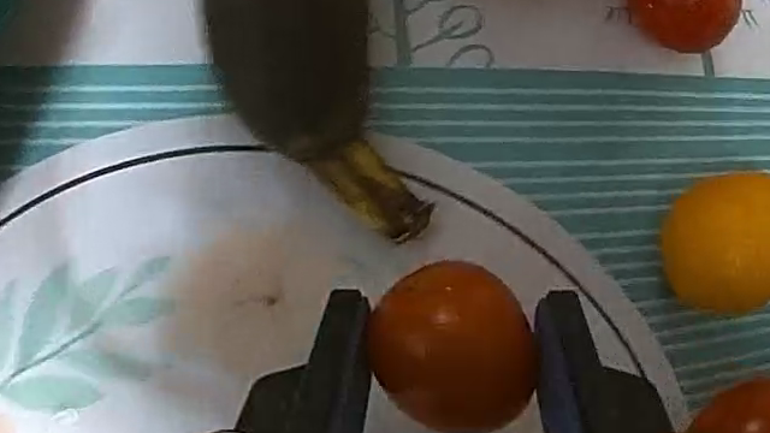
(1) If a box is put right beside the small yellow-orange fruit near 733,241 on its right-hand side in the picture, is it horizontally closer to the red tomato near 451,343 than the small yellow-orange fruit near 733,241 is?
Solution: No.
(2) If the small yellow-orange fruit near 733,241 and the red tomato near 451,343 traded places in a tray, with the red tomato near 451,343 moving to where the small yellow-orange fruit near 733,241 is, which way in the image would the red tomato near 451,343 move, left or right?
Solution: Right.
